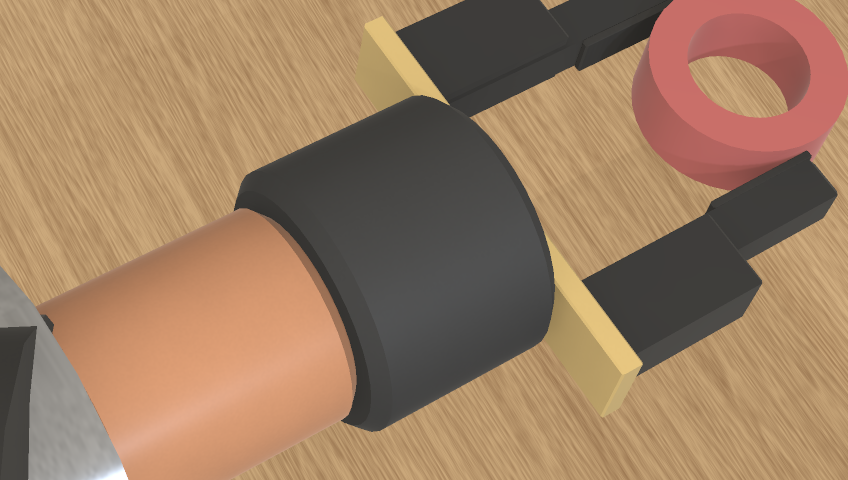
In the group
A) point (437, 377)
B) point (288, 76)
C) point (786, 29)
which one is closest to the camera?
point (437, 377)

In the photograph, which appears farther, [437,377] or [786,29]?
[786,29]

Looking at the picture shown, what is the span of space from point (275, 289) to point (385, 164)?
39mm

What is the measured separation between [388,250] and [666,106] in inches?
3.81

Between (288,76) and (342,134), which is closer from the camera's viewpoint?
(342,134)

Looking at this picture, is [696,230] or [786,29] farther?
[786,29]

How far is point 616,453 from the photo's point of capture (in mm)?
1551

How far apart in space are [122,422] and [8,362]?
0.038 meters

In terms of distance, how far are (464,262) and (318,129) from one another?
49.96 inches

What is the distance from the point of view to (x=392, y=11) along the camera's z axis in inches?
68.80

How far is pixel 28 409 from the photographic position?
1.249 feet

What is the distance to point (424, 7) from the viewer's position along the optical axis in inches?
68.90

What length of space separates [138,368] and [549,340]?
0.350ft

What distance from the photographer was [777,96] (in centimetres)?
171.0

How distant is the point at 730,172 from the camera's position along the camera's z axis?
485 mm

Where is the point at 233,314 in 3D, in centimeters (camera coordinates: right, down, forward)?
(-4.1, 1.6, 41.5)

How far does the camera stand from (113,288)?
41.8cm

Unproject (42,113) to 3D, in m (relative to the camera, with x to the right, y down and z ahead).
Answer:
(-0.333, -0.111, 1.694)

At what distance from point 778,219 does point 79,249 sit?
1.220 metres

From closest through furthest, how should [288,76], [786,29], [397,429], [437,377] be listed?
[437,377] < [786,29] < [397,429] < [288,76]

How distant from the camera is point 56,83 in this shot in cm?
170.8

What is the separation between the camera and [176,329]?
1.347 ft

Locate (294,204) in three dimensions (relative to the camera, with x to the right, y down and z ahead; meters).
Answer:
(-0.028, -0.008, 0.426)
